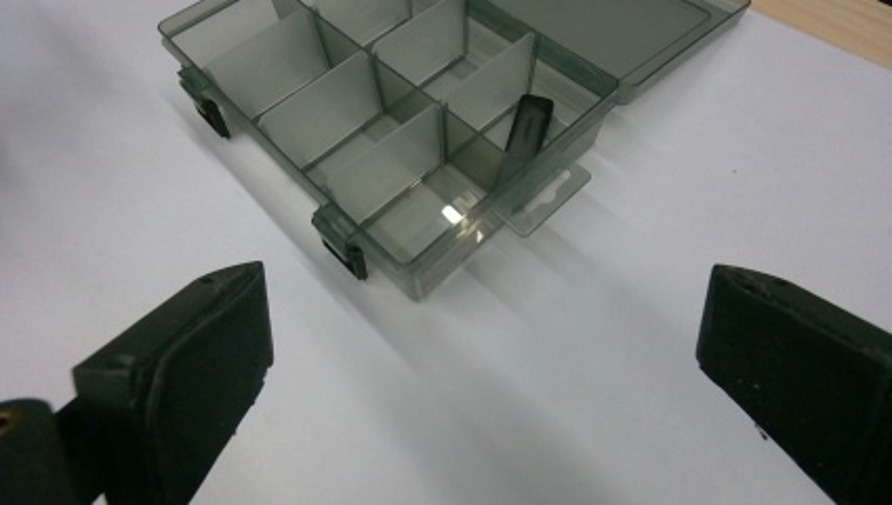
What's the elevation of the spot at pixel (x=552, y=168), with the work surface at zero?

~37 mm

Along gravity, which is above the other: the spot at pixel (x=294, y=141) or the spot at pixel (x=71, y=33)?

The spot at pixel (x=294, y=141)

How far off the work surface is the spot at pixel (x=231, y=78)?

~31 mm

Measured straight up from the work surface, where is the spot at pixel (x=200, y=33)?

~32 mm

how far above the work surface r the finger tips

~86 mm

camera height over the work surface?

~190 mm

